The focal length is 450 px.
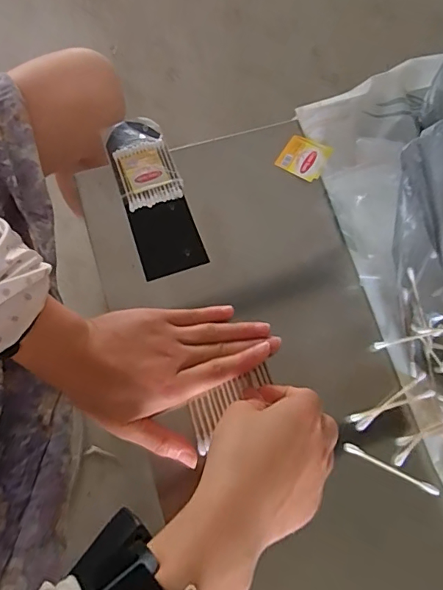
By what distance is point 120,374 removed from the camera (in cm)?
35.0

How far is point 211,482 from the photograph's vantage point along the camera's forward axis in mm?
275

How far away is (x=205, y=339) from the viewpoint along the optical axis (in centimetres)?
38.1

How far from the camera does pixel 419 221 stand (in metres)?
0.401

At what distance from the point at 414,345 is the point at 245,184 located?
0.213 m

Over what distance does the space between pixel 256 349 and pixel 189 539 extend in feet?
0.509

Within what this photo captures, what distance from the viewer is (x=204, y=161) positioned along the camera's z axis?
460 millimetres

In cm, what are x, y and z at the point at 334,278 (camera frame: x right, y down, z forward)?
(10.8, -2.2, 45.3)

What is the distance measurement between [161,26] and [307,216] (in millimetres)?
1079

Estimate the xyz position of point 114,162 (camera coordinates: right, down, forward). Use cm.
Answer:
(-11.1, -14.0, 44.1)

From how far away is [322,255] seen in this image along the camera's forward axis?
0.448m

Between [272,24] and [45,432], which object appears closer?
[45,432]

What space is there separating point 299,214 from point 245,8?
1.133 m

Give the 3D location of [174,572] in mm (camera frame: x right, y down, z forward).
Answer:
(-24, 126, 243)

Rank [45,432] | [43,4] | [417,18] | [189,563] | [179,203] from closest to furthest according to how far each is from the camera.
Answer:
[189,563] < [45,432] < [179,203] < [43,4] < [417,18]

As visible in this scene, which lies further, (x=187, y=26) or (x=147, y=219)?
(x=187, y=26)

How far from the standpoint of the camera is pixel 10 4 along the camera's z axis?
1218 mm

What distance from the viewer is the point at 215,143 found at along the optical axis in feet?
1.541

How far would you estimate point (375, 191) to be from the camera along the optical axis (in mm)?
440

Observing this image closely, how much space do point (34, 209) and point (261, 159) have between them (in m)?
0.239

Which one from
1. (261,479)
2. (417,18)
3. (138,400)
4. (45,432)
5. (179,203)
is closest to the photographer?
(261,479)

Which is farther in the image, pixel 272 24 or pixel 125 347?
pixel 272 24

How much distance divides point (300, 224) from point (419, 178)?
0.120 meters
